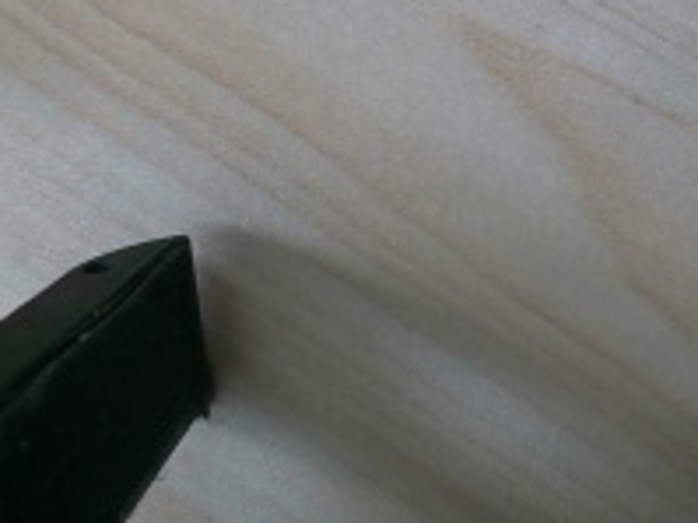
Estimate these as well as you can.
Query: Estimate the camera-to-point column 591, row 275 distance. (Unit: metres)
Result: 0.092 meters
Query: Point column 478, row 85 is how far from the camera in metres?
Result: 0.092 meters
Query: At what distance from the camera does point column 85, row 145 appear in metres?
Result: 0.103 meters
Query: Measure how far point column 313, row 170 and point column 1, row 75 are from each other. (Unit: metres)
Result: 0.041 meters
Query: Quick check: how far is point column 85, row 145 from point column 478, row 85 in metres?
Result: 0.050 meters
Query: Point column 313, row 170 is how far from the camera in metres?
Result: 0.098 meters
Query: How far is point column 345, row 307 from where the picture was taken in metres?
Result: 0.099 meters
